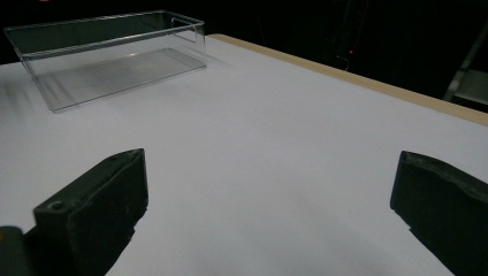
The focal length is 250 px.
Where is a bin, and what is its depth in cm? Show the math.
Pixel: (115, 54)
Edge pixels: (26, 70), (204, 49)
Size in the image = sqrt((204 - 26)**2 + (70 - 49)**2) = 179 px
True size ~ 25.1 cm
Distance from the camera = focal length * true size / size in the image = 250 * 25.1 / 179 = 35.1 cm
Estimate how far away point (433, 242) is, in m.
0.077
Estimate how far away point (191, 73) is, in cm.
45.0
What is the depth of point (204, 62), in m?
0.462
